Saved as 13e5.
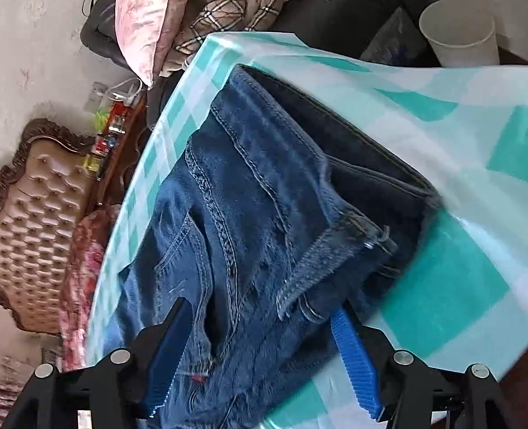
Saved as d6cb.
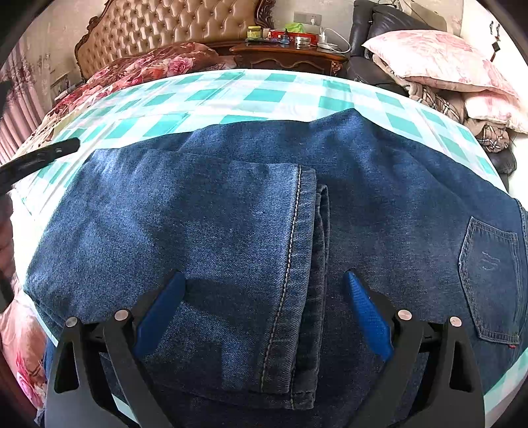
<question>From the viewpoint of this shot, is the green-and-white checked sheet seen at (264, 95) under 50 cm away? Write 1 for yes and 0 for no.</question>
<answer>1</answer>
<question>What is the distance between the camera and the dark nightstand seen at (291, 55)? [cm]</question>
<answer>76.3 cm</answer>
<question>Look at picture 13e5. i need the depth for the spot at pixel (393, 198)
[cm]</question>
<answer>11.6 cm</answer>
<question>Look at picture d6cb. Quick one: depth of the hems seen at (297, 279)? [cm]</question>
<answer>10.3 cm</answer>
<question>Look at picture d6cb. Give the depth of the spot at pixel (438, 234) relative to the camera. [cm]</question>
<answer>11.8 cm</answer>
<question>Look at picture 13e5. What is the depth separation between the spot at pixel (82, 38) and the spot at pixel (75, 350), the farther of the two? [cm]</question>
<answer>41.4 cm</answer>
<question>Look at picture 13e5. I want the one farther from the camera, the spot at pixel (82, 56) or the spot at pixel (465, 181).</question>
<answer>The spot at pixel (82, 56)</answer>
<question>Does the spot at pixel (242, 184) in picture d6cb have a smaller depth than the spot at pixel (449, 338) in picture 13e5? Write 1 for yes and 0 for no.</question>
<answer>0</answer>
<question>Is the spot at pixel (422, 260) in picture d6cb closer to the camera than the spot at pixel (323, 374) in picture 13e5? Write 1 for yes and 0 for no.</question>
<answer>1</answer>
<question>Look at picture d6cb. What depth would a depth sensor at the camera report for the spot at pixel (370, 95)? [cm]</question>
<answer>31.1 cm</answer>
